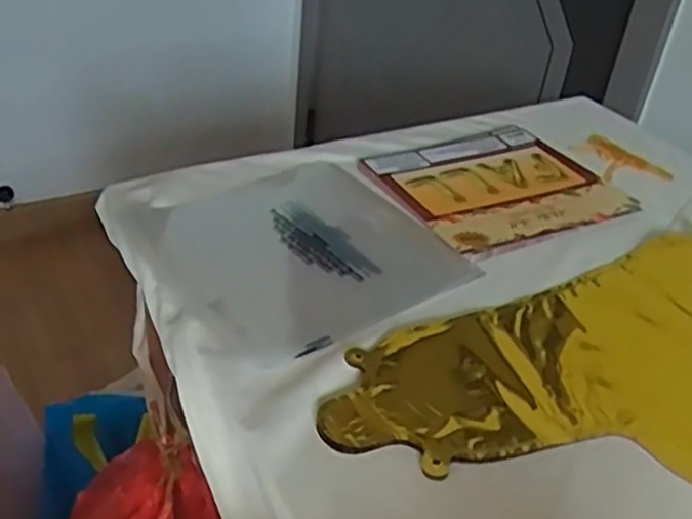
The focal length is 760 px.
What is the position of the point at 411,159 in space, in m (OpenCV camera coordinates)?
(0.063, -0.096, 0.734)

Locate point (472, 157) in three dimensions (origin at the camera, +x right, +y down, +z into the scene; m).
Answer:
(0.123, -0.099, 0.746)

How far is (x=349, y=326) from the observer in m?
0.525

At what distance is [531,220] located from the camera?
654mm

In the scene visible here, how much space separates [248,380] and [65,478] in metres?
0.706

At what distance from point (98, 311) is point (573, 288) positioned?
1386 mm

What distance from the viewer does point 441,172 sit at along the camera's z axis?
28.02 inches

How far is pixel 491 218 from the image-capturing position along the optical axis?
65.1 centimetres

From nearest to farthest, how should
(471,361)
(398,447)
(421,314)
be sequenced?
(398,447)
(471,361)
(421,314)

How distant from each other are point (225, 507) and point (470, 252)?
0.286 m

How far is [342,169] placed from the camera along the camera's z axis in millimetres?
700

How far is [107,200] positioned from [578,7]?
81.8 cm

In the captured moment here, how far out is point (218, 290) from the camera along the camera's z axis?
0.541m

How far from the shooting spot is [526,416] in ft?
1.535

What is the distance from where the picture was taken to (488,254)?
61.3 centimetres

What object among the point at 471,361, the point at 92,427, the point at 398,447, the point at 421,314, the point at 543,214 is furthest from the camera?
the point at 92,427

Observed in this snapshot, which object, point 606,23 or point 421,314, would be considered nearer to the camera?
point 421,314

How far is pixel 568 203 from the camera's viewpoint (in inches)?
27.07

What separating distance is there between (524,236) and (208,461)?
33.2 centimetres

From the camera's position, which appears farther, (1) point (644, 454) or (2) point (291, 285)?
(2) point (291, 285)

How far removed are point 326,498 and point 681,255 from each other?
1.219 ft

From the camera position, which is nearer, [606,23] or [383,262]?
[383,262]

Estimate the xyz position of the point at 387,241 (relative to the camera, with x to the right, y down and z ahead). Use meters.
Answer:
(0.033, -0.014, 0.608)
